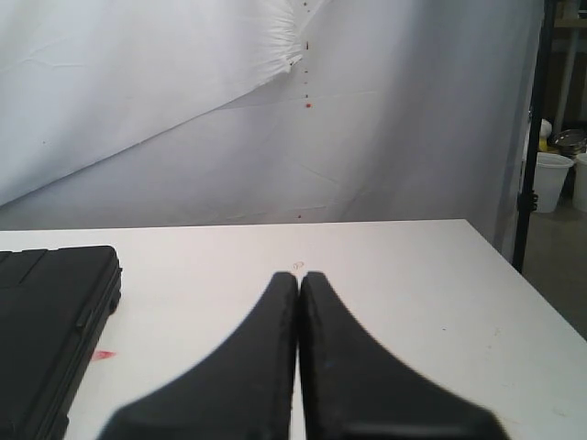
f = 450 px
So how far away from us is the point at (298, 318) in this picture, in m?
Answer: 0.100 m
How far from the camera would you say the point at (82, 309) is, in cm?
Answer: 42.4 cm
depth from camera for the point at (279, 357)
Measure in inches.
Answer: 3.0 in
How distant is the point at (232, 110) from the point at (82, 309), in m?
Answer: 0.628 m
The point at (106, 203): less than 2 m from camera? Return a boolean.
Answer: true
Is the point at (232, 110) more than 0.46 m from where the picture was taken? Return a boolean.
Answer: true
